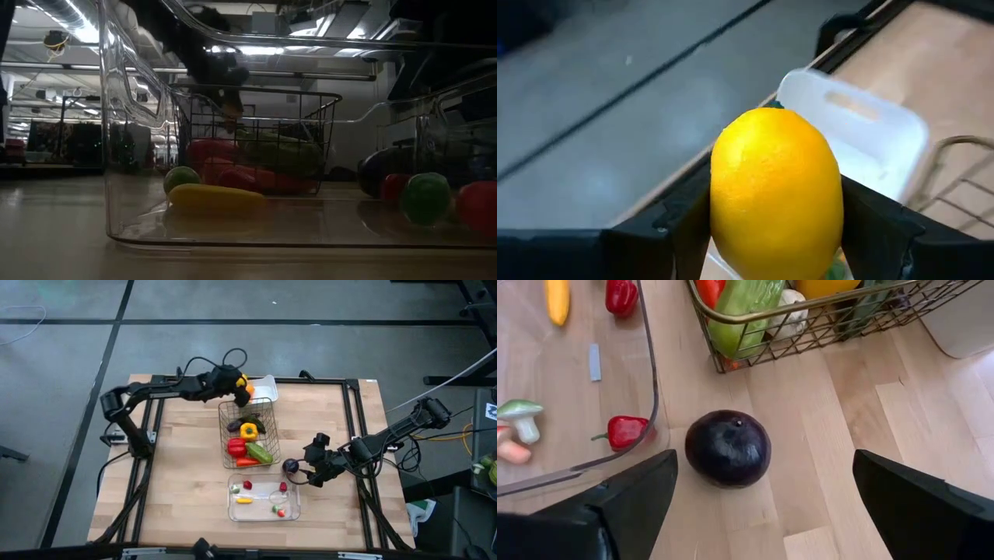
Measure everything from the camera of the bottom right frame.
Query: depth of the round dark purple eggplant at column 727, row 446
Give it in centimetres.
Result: It's about 18.5 centimetres away.
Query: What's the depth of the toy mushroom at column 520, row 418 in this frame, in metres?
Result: It's roughly 0.201 metres from the lens.
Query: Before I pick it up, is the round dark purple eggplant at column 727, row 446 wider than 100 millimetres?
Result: Nope
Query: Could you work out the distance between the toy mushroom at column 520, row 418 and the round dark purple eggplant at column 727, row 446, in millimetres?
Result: approx 171 millimetres
